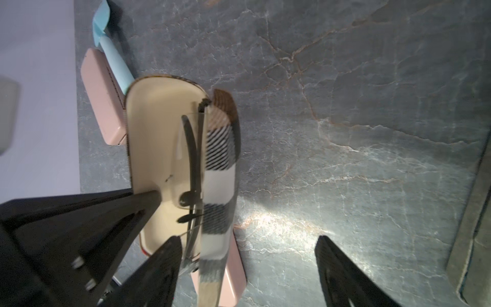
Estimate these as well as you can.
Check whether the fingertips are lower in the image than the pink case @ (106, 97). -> Yes
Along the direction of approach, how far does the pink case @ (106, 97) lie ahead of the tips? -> About 22.8 cm
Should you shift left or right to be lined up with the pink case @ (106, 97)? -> Left
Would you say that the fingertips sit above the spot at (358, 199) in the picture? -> No
